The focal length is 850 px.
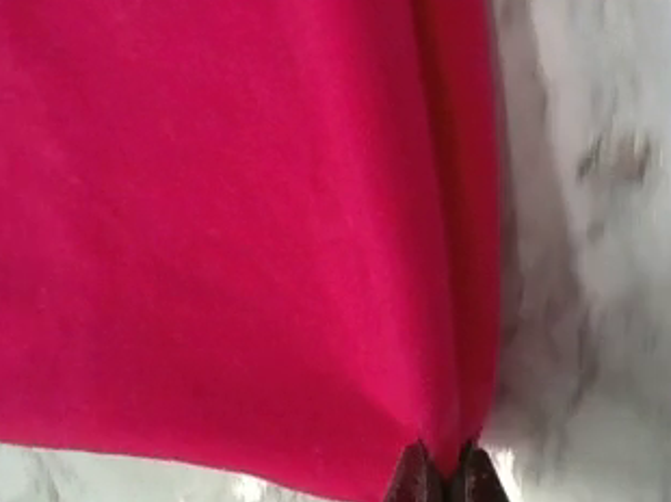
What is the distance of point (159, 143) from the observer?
6.62 inches

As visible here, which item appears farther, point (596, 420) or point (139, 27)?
point (139, 27)

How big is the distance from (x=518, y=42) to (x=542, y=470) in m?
0.076

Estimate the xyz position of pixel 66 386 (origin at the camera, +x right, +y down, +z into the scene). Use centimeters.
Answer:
(-6.4, 3.3, 21.2)

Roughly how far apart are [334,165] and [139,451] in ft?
0.339

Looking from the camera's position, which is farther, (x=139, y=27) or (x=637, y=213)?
(x=139, y=27)

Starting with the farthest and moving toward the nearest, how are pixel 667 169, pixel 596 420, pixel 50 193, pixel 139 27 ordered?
pixel 50 193 → pixel 139 27 → pixel 596 420 → pixel 667 169

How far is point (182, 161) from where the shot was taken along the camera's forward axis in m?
0.166

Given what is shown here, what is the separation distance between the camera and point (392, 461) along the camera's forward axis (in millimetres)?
157

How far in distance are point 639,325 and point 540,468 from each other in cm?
3.9

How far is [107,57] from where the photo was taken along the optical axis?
169 millimetres

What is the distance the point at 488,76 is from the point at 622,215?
2.8cm

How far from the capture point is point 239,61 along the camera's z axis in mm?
149

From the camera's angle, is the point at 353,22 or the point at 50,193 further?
the point at 50,193

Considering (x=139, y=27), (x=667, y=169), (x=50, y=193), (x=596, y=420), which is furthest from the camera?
(x=50, y=193)

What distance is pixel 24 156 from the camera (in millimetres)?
194

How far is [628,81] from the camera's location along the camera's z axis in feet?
0.365

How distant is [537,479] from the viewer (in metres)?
0.150

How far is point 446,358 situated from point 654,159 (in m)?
0.047

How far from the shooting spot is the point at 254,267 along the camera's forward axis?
0.164 metres

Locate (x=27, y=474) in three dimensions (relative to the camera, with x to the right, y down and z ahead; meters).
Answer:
(-0.126, 0.093, 0.359)

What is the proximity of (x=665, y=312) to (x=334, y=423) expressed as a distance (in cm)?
7.1

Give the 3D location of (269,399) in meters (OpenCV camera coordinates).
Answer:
(-0.013, 0.030, 0.174)
